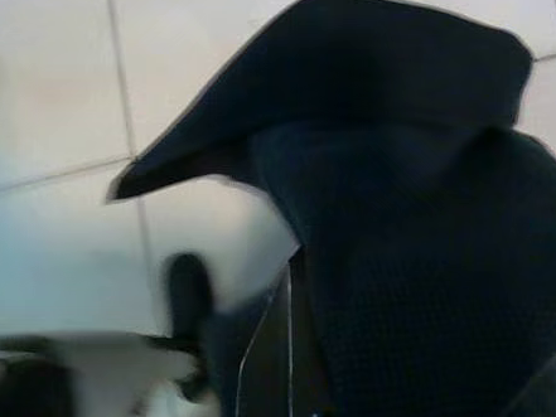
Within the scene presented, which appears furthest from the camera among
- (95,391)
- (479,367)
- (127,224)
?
(127,224)

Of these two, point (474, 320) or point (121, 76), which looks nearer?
point (474, 320)

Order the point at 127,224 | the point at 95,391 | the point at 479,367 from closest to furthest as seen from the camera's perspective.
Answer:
the point at 479,367 → the point at 95,391 → the point at 127,224

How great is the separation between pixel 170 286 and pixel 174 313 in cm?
3.6

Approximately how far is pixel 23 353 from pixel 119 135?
0.37 metres

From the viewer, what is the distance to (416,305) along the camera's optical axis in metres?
0.07

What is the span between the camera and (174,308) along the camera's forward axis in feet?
2.09

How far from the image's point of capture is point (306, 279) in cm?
8.3

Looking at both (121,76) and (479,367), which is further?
(121,76)

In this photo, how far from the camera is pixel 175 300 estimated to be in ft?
2.10

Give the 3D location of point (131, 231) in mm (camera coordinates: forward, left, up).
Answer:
(674, 192, -29)

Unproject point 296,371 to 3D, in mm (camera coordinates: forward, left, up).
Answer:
(70, -3, -22)

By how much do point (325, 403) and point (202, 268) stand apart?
1.992 ft

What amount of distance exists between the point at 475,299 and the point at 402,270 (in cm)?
1.1

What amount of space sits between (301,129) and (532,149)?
0.181 feet

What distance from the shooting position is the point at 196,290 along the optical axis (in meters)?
0.64

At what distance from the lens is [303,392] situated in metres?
0.07

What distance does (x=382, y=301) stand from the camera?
2.86 inches

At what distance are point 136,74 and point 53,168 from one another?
0.17 m

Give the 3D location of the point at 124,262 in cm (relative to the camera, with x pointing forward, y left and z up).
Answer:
(67.9, 20.2, -7.1)

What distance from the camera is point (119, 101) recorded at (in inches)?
26.85

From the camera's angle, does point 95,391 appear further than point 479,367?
Yes

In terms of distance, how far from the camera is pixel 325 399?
0.07m
